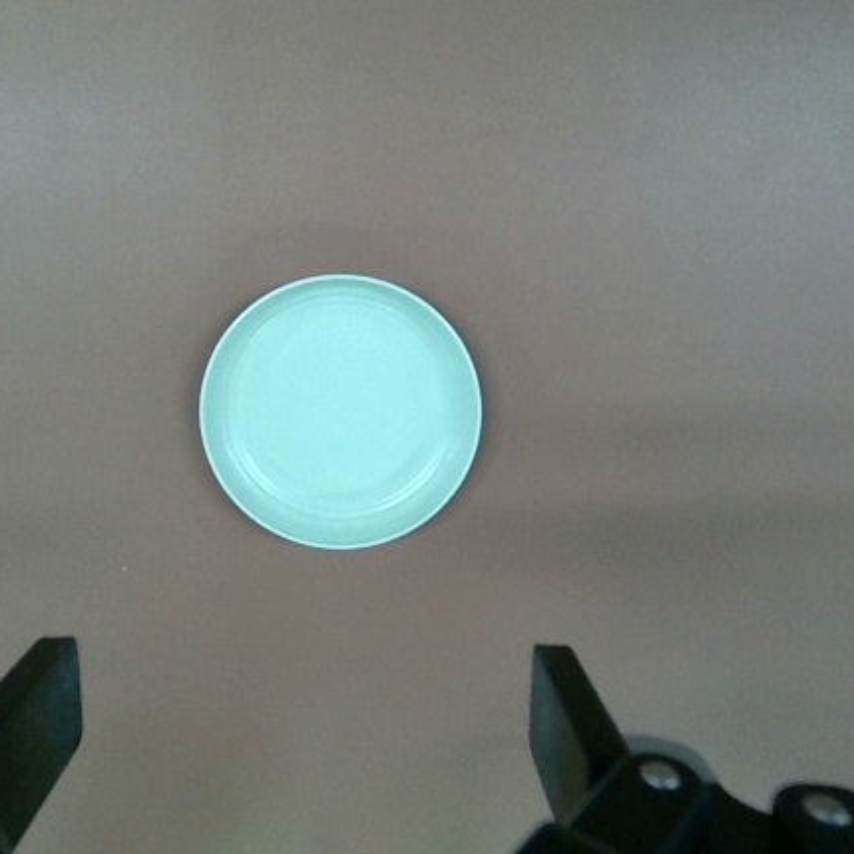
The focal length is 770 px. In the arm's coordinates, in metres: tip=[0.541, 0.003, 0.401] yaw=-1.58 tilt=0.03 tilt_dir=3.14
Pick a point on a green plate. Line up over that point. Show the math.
Green plate: pixel (343, 397)
Going straight down, the gripper lands at: (343, 379)
Error right in the picture ≈ 0.000 m
Error up in the picture ≈ -0.013 m
Picture right, in the arm's axes = (cos(yaw), sin(yaw)) = (cos(-1.58), sin(-1.58)) = (-0.009, -1.000)
Picture up, in the arm's axes = (-sin(yaw), cos(yaw)) = (1.000, -0.009)
Move = error right × picture right + error up × picture up = 0.000 × (-0.009, -1.000) + (-0.013) × (1.000, -0.009) = (-0.013, 0.000) m
New position = tip + move = (0.541, 0.003) + (-0.013, 0.000) = (0.528, 0.003) m
Distance to move = √((-0.013)² + 0.000²) = 0.013 m
Lined up already (within 0.02 m)? 0.013 < 0.02, so yes
